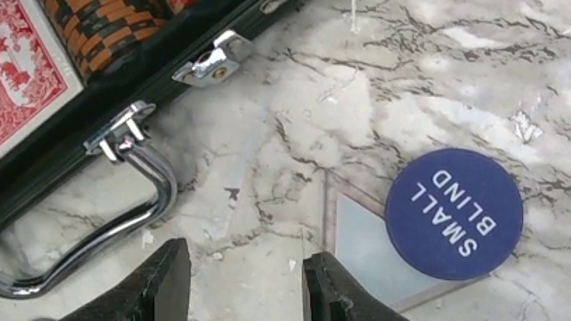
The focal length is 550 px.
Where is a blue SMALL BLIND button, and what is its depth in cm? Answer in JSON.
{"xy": [453, 215], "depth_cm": 19.6}
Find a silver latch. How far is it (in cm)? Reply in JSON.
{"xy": [232, 49], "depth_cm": 20.1}
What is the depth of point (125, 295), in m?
0.11
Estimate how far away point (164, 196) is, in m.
0.23
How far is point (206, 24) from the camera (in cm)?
19.1
